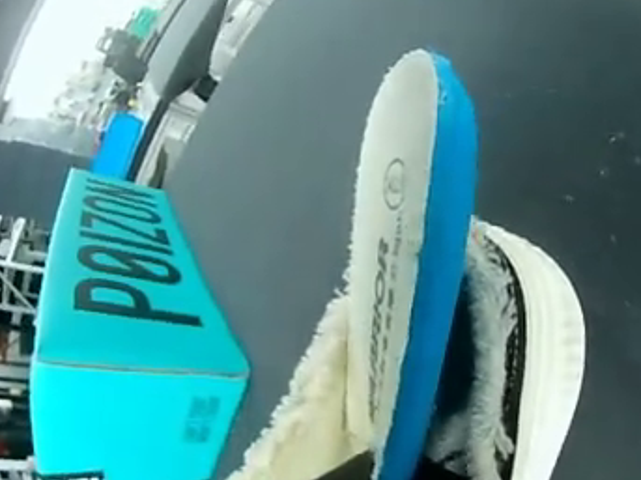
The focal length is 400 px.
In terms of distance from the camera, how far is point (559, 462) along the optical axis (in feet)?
0.353

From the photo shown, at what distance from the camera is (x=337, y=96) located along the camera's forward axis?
0.926ft

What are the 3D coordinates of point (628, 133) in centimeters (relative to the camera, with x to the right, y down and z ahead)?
(12.1, -5.1, 12.2)

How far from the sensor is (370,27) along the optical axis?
282 millimetres

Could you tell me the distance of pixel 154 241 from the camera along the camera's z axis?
38.6cm

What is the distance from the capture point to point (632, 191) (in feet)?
0.381

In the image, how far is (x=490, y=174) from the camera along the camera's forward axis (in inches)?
6.63

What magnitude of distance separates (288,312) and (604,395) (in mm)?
192

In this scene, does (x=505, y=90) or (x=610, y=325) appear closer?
(x=610, y=325)

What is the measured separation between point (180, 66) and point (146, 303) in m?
0.938

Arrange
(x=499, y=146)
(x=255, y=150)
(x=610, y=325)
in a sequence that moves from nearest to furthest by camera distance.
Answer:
(x=610, y=325), (x=499, y=146), (x=255, y=150)

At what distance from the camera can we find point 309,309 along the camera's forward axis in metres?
0.238

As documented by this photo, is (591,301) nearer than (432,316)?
No

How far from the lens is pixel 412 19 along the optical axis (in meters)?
0.247

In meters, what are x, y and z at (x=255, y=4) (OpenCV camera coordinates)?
(-0.549, -1.752, 2.526)

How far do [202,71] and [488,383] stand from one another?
1.148 m

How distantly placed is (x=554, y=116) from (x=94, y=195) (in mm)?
462
